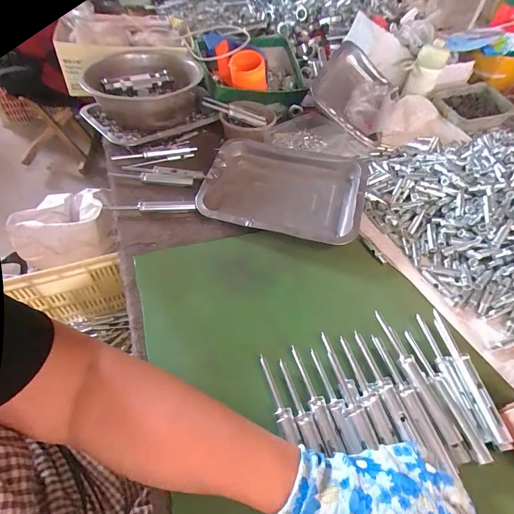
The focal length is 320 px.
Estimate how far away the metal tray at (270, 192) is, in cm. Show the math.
Opposite edges: (204, 177), (364, 205)
True span ≈ 27.2 cm
Span in pixels = √((364 - 204)² + (205 - 177)²) = 162 px
Distance = focal length · true span / span in pixels = 320 · 27.2 / 162 = 53.7 cm
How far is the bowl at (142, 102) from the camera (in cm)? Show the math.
Opposite edges: (80, 78), (202, 78)
True span ≈ 25.0 cm
Span in pixels = 202 - 80 = 122 px
Distance = focal length · true span / span in pixels = 320 · 25.0 / 122 = 65.6 cm
